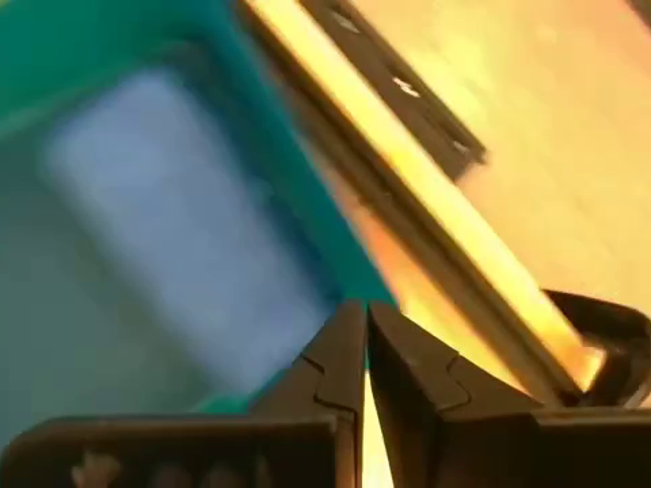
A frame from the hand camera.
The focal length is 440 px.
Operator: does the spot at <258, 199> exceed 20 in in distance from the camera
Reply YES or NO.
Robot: NO
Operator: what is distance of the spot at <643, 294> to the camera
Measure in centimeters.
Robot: 114.4
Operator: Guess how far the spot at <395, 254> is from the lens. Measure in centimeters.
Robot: 23.8
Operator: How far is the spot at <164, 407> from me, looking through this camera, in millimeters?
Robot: 224
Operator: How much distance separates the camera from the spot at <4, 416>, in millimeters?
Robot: 219
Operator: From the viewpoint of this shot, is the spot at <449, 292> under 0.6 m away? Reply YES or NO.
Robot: YES
